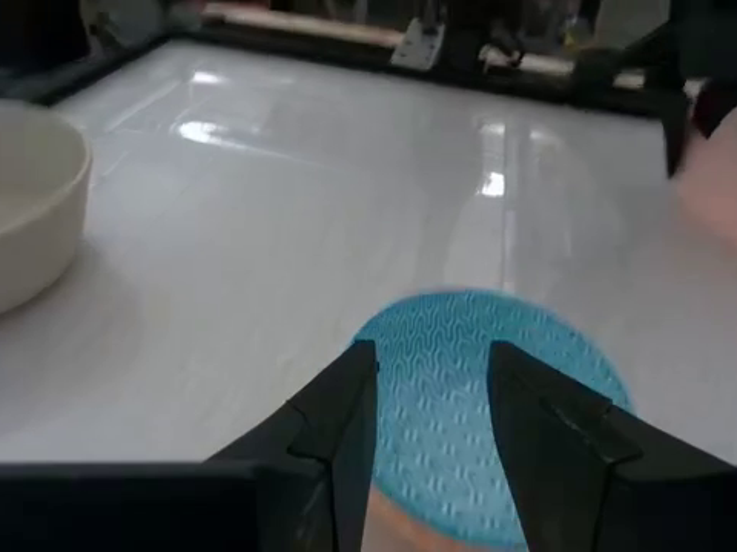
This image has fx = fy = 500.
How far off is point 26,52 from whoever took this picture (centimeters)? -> 221.8 cm
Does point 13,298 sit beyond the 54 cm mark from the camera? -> No
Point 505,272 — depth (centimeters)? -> 34.9 cm
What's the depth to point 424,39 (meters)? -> 0.627 m
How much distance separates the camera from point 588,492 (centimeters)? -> 6.1 cm
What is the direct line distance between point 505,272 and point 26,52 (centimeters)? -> 262.4 cm
